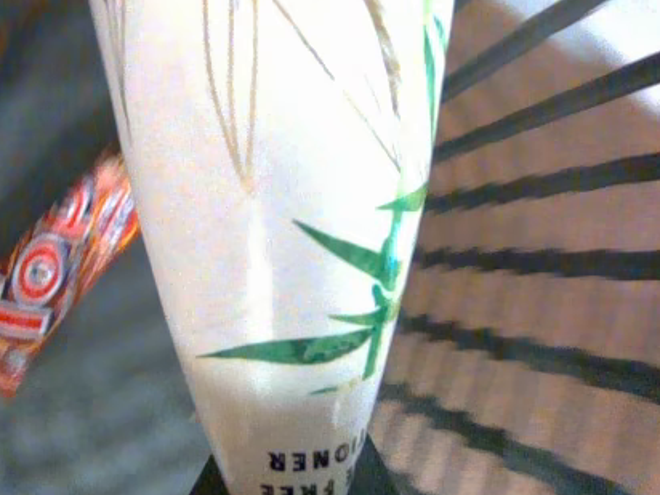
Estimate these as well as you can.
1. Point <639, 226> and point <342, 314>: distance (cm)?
42.5 centimetres
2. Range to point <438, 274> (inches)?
13.7 inches
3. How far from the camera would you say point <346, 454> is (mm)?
69 millimetres
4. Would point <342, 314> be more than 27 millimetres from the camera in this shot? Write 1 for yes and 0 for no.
1
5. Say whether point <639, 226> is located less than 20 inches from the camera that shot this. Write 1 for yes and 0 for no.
1
